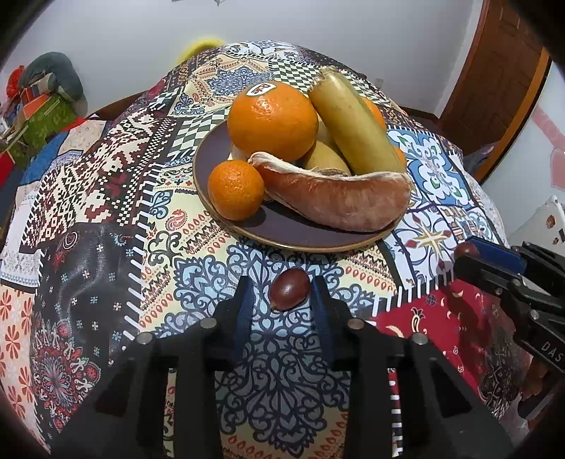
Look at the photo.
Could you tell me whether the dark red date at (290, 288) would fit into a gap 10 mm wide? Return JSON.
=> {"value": false}
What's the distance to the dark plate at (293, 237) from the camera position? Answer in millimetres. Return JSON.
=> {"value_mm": 136}
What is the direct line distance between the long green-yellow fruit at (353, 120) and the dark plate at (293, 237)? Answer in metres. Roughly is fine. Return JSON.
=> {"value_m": 0.09}
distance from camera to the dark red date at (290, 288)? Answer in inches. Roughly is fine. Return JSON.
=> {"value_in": 5}
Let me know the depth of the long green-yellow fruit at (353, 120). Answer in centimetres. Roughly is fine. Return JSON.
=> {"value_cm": 13}
